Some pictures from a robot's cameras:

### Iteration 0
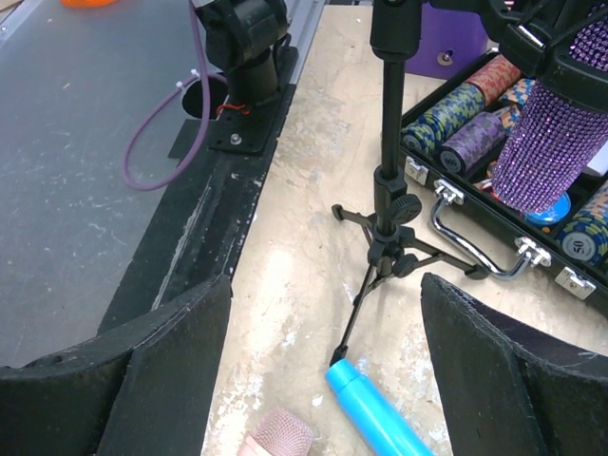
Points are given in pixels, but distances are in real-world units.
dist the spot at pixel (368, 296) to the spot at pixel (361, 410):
11.0 centimeters
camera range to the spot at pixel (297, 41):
61.3 centimeters

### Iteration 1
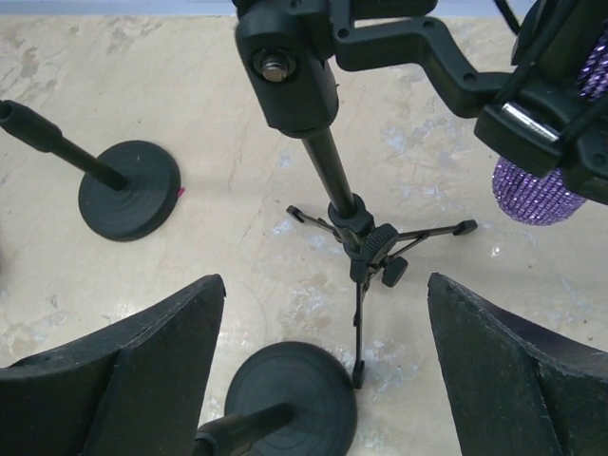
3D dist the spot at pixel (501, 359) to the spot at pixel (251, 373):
28.4 centimeters

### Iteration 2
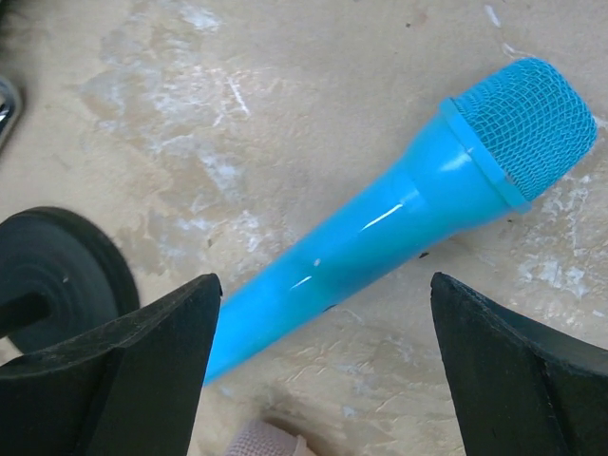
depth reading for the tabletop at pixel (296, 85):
18.9 centimeters
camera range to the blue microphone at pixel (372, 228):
15.5 centimeters
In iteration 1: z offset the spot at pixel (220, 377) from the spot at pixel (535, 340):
28.0 centimeters
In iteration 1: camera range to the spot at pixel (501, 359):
8.7 centimeters

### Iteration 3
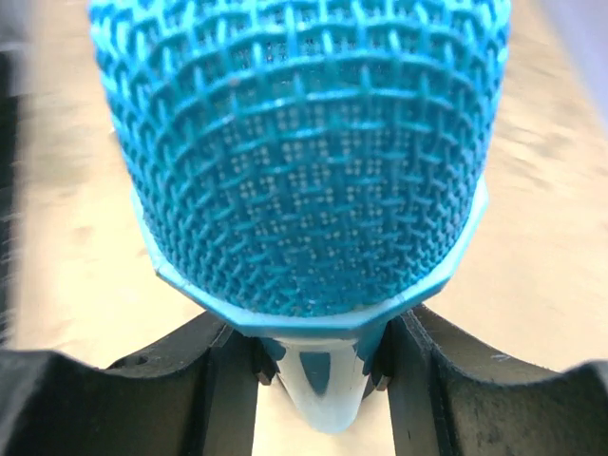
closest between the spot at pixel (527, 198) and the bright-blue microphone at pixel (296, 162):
the bright-blue microphone at pixel (296, 162)
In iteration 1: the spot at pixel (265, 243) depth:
39.2 centimeters
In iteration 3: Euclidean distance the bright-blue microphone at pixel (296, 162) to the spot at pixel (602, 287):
49.5 centimeters
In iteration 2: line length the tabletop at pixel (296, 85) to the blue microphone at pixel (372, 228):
7.8 centimeters
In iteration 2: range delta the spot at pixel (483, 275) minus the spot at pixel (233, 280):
-4.5 centimeters
